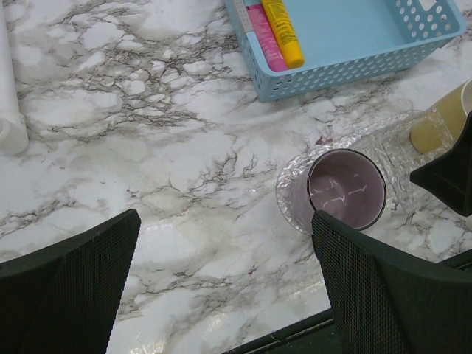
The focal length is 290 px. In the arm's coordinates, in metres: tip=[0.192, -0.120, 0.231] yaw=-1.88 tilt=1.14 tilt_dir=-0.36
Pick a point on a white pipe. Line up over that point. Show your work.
White pipe: at (11, 110)
Spot straight below the gripper: (212, 241)
Gap right in the image ≈ -0.245 m
Gap up in the image ≈ 0.150 m
Image right, in the arm's axes = (cos(yaw), sin(yaw)) = (cos(-1.88), sin(-1.88)) = (-0.304, -0.953)
Image up, in the arm's axes = (-sin(yaw), cos(yaw)) = (0.953, -0.304)
Move = gap right × image right + gap up × image up = -0.245 × (-0.304, -0.953) + 0.150 × (0.953, -0.304) = (0.217, 0.188) m
Target = tip + move = (0.192, -0.120) + (0.217, 0.188) = (0.409, 0.068) m
Length of the move = √(0.217² + 0.188²) = 0.287 m
Lined up to begin with (within 0.02 m)? 0.287 ≥ 0.02, so no
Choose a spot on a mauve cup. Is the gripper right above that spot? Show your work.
Mauve cup: at (345, 188)
Spot straight below the gripper: (212, 241)
Gap right in the image ≈ 0.169 m
Gap up in the image ≈ 0.067 m
Image right, in the arm's axes = (cos(yaw), sin(yaw)) = (cos(-1.88), sin(-1.88)) = (-0.304, -0.953)
Image up, in the arm's axes = (-sin(yaw), cos(yaw)) = (0.953, -0.304)
Move = gap right × image right + gap up × image up = 0.169 × (-0.304, -0.953) + 0.067 × (0.953, -0.304) = (0.012, -0.181) m
Target = tip + move = (0.192, -0.120) + (0.012, -0.181) = (0.204, -0.301) m
Length of the move = √(0.012² + (-0.181)²) = 0.181 m
Lined up (within 0.02 m)? 0.181 ≥ 0.02, so no
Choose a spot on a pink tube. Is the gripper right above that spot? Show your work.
Pink tube: at (265, 38)
Spot straight below the gripper: (212, 241)
Gap right in the image ≈ 0.068 m
Gap up in the image ≈ 0.282 m
Image right, in the arm's axes = (cos(yaw), sin(yaw)) = (cos(-1.88), sin(-1.88)) = (-0.304, -0.953)
Image up, in the arm's axes = (-sin(yaw), cos(yaw)) = (0.953, -0.304)
Move = gap right × image right + gap up × image up = 0.068 × (-0.304, -0.953) + 0.282 × (0.953, -0.304) = (0.248, -0.151) m
Target = tip + move = (0.192, -0.120) + (0.248, -0.151) = (0.440, -0.271) m
Length of the move = √(0.248² + (-0.151)²) = 0.290 m
Lined up (within 0.02 m)? 0.290 ≥ 0.02, so no
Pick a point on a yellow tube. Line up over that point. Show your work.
Yellow tube: at (283, 32)
Spot straight below the gripper: (212, 241)
Gap right in the image ≈ 0.094 m
Gap up in the image ≈ 0.291 m
Image right, in the arm's axes = (cos(yaw), sin(yaw)) = (cos(-1.88), sin(-1.88)) = (-0.304, -0.953)
Image up, in the arm's axes = (-sin(yaw), cos(yaw)) = (0.953, -0.304)
Move = gap right × image right + gap up × image up = 0.094 × (-0.304, -0.953) + 0.291 × (0.953, -0.304) = (0.249, -0.178) m
Target = tip + move = (0.192, -0.120) + (0.249, -0.178) = (0.441, -0.298) m
Length of the move = √(0.249² + (-0.178)²) = 0.306 m
Lined up to begin with (within 0.02 m)? 0.306 ≥ 0.02, so no
